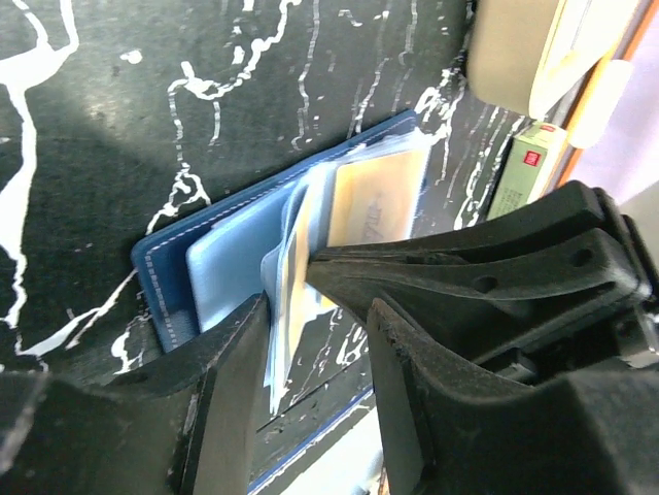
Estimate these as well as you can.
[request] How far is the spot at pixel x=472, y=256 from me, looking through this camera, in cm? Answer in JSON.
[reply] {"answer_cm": 16.9}
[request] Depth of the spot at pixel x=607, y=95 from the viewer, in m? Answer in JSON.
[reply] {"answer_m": 0.486}
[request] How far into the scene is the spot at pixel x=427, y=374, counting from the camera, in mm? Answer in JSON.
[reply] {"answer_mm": 77}
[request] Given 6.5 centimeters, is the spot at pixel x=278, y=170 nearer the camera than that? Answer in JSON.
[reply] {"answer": false}
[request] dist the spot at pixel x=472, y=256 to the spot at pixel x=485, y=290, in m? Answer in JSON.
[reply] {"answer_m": 0.022}
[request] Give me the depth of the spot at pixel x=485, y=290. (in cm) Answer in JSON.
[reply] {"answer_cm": 15.2}
